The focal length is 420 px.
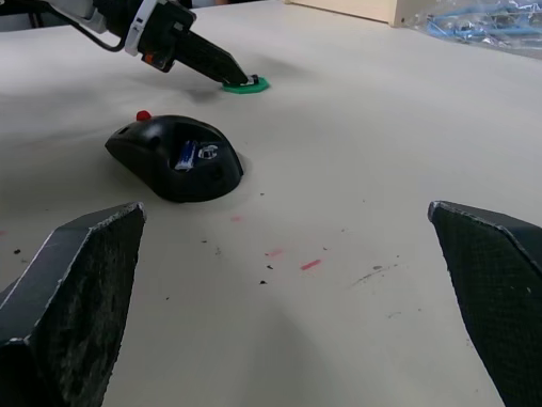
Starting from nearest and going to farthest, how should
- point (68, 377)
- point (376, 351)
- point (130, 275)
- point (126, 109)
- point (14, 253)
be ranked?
point (68, 377) < point (130, 275) < point (376, 351) < point (14, 253) < point (126, 109)

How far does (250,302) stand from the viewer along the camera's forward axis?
0.19 metres

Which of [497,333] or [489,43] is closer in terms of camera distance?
[497,333]

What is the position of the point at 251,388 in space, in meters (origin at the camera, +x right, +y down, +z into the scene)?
(-0.007, 0.066, 0.152)

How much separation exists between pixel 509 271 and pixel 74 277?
72 mm

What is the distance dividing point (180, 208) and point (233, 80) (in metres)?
0.21

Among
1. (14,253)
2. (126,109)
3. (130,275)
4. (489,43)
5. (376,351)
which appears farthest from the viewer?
(489,43)

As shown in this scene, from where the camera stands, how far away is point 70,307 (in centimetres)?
6.2

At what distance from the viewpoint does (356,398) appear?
0.490 feet

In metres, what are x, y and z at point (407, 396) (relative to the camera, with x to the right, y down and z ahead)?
(0.047, 0.067, 0.149)

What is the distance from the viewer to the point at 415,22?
2.257ft

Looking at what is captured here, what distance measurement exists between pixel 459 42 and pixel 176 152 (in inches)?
21.25

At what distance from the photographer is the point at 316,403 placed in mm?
148

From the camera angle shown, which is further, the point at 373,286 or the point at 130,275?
the point at 373,286

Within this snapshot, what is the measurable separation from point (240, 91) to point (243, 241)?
0.24m

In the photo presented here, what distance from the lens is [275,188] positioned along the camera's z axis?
10.67 inches

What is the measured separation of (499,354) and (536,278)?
1.9 centimetres

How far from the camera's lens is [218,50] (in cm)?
39.6

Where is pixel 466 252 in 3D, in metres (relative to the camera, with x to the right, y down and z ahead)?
(0.041, 0.010, 0.090)

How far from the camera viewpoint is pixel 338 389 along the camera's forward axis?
0.15m

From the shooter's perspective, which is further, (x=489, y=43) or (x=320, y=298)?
(x=489, y=43)

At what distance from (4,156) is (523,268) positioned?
0.34 meters

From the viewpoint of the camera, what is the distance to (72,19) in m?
0.37
